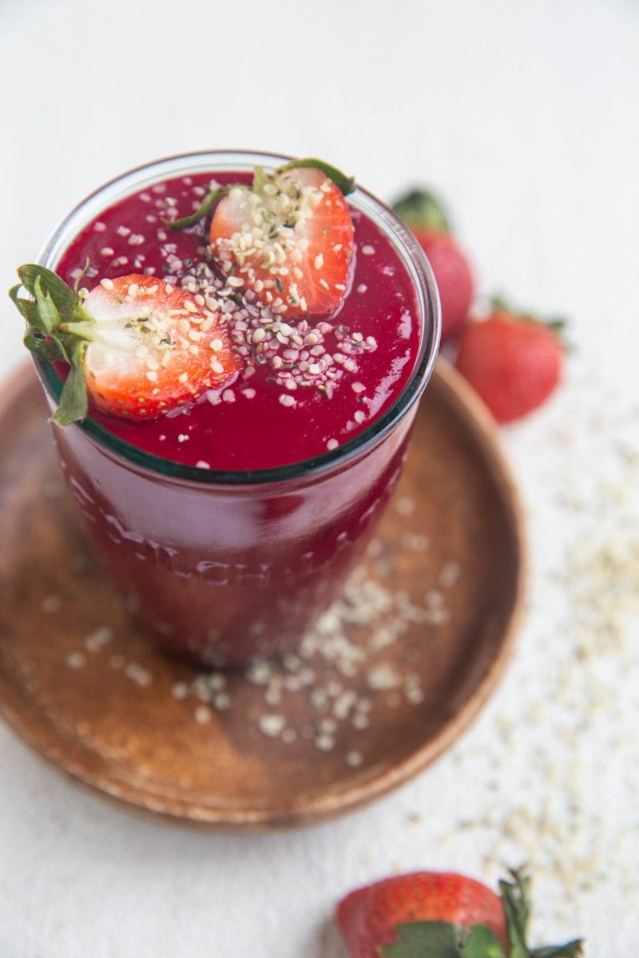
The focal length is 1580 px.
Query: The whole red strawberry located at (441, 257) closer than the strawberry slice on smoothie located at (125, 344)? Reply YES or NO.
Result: NO
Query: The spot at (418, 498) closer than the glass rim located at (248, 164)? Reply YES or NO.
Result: NO
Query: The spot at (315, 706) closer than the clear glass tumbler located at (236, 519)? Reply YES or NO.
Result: NO
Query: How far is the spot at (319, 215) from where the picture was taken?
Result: 33.0 cm.
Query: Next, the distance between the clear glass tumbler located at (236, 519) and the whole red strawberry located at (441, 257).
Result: My estimate is 15.4 cm.
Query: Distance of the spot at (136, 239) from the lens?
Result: 33.2 cm, roughly.
